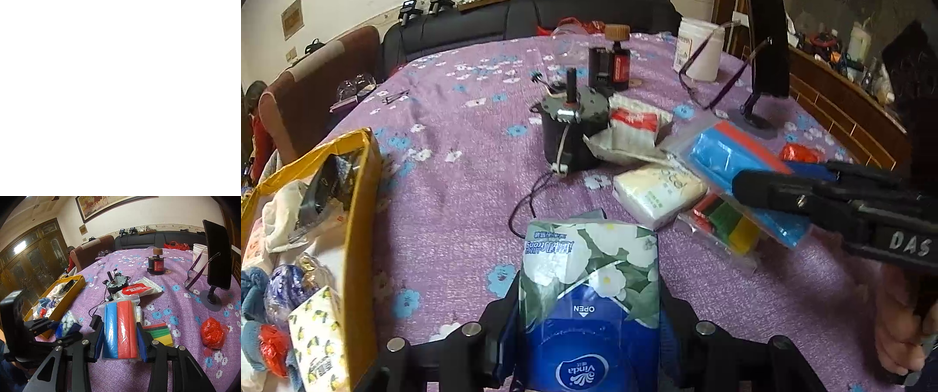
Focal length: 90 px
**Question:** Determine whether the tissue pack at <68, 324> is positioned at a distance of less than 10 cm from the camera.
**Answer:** no

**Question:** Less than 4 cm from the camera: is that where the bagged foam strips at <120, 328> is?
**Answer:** no

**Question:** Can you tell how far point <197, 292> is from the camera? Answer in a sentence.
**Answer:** Point <197, 292> has a depth from the camera of 19.4 cm.

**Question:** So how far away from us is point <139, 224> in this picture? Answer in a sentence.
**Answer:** The camera sees point <139, 224> at a depth of 125.3 cm.

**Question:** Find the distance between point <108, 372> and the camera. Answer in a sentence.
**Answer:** Point <108, 372> has a depth from the camera of 12.5 cm.

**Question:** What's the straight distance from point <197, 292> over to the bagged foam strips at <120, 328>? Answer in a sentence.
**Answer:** A string stretched from point <197, 292> to the bagged foam strips at <120, 328> would measure 24.4 cm.

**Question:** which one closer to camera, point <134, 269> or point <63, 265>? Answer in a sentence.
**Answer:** Between point <134, 269> and point <63, 265>, the one that comes first in depth is point <134, 269>.

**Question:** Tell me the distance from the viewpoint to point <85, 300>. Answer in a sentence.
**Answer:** The estimated depth of point <85, 300> from the camera is 30.9 cm.

